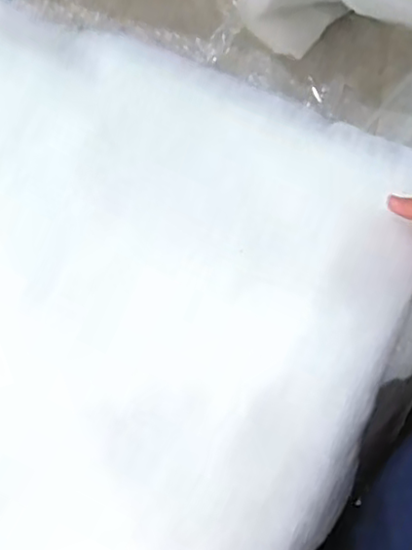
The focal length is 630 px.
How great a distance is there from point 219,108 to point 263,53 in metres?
0.143

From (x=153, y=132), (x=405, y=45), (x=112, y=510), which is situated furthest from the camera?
(x=405, y=45)

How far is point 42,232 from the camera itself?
1.823 ft

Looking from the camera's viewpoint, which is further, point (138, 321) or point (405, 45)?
point (405, 45)

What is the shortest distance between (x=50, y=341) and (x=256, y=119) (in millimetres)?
286

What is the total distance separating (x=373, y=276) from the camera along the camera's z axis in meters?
0.569

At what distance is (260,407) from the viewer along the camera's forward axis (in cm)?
54.6

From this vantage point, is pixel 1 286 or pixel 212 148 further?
pixel 212 148

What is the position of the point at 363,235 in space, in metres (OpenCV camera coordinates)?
(0.144, -0.036, 0.584)

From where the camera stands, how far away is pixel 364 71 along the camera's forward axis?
0.718 m

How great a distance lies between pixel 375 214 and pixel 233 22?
28.5 cm

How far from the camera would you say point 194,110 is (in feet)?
1.990

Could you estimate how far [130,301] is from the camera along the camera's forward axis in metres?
0.556

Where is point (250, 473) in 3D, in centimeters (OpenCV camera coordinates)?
(3.8, 16.9, 53.2)

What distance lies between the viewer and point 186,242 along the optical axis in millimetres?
574

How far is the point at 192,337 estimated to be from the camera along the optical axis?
55.4cm

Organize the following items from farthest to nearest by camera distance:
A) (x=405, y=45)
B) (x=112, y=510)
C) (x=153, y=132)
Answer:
(x=405, y=45), (x=153, y=132), (x=112, y=510)

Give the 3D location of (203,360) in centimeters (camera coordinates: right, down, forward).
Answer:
(-0.3, 7.5, 55.2)

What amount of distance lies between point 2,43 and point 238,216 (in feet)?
0.915

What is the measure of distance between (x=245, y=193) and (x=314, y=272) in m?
0.098

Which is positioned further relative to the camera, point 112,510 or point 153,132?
point 153,132

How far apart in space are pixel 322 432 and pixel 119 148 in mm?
313

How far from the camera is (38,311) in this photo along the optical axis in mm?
545
